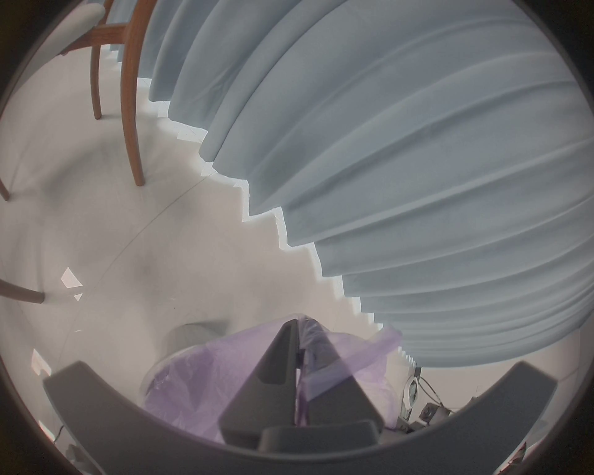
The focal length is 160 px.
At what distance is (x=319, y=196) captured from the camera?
47.3cm

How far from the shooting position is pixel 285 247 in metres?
0.610

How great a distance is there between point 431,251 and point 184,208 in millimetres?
707

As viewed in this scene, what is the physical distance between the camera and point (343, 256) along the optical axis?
1.895 feet

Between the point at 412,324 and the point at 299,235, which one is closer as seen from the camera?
the point at 299,235

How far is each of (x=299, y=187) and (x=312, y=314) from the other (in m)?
0.483

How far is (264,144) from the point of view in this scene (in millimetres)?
389

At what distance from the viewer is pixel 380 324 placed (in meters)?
0.971

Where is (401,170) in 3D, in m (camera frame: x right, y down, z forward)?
(0.234, -0.151, 0.303)

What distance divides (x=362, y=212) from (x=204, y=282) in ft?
1.484

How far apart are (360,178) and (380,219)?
11.3 centimetres

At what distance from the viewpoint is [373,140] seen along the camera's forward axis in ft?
0.868

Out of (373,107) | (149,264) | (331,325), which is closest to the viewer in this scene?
(373,107)

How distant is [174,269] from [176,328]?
5.88 inches

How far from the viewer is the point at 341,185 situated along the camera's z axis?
41.6cm

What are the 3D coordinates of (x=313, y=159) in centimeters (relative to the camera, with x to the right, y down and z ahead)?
(3.4, -15.7, 30.1)

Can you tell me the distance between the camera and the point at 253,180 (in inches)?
19.86

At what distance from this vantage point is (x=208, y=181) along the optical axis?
1.526ft

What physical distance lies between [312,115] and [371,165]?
0.185 metres

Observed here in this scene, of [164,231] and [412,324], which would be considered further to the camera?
[412,324]

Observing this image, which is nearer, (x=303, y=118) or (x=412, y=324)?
(x=303, y=118)

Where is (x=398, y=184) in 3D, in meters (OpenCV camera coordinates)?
(0.229, -0.120, 0.313)

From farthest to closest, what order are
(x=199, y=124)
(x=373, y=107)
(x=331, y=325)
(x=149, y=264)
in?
(x=331, y=325)
(x=199, y=124)
(x=149, y=264)
(x=373, y=107)
